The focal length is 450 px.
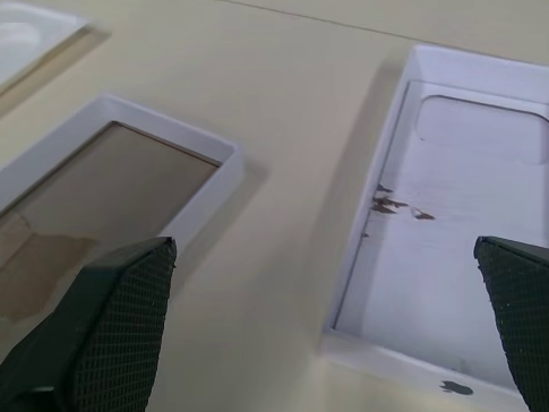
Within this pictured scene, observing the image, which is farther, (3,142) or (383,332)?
(3,142)

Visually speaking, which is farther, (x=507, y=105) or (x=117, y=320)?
(x=507, y=105)

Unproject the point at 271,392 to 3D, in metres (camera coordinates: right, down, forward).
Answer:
(-0.001, 0.065, 0.154)

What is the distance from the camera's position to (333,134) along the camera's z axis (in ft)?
0.770

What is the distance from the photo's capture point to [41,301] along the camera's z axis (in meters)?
0.180

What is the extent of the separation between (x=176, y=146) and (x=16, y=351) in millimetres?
177

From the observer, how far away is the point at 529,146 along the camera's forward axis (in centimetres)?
22.3

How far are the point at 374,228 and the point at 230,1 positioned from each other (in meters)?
0.224

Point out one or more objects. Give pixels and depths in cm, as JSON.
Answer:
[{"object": "white box", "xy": [78, 211], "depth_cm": 20.9}, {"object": "lid", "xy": [486, 199], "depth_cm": 20.4}]

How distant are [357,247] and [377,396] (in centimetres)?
6.1

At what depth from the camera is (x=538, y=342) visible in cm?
7.6

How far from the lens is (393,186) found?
0.209 m

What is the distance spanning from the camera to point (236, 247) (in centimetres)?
19.2

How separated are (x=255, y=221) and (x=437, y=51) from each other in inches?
5.42

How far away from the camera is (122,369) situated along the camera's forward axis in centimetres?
7.0

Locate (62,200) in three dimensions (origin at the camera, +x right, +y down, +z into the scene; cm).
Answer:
(-10.0, -0.2, 21.5)

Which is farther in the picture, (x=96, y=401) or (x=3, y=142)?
(x=3, y=142)

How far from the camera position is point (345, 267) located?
6.96 inches
